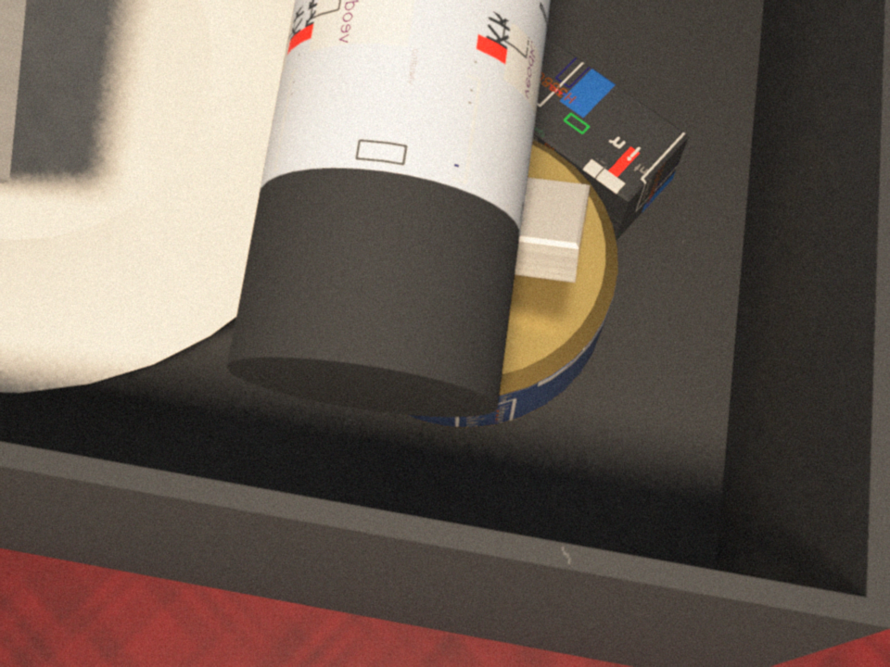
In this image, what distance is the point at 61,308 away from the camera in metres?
0.284

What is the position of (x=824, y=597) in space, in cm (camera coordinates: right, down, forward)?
(6.4, 4.4, 17.9)

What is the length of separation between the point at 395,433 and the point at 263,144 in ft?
0.304

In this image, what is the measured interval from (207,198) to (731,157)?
6.60 inches

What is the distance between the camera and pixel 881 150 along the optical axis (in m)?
0.212

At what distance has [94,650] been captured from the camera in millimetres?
291

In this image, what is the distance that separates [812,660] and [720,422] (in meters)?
0.069

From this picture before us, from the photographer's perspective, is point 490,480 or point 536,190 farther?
point 490,480

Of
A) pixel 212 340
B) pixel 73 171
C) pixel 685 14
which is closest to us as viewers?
pixel 73 171

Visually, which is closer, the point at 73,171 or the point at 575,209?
the point at 575,209

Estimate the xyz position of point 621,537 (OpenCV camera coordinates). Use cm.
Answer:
(5.0, 5.7, 30.0)

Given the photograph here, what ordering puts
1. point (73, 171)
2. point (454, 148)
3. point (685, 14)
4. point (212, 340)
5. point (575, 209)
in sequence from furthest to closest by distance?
1. point (685, 14)
2. point (212, 340)
3. point (73, 171)
4. point (575, 209)
5. point (454, 148)

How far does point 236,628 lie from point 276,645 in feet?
0.040

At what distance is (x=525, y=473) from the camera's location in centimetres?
30.7

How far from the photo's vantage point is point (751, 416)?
0.932 feet

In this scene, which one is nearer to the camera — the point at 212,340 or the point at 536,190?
the point at 536,190

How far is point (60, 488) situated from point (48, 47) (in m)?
0.154

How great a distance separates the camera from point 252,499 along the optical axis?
185 millimetres

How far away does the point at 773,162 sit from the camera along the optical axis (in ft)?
1.017

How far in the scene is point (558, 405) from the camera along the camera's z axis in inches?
12.39

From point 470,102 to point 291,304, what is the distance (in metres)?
0.057

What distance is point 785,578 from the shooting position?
227 mm

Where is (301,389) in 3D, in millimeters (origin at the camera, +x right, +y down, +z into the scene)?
(-33, 13, 247)
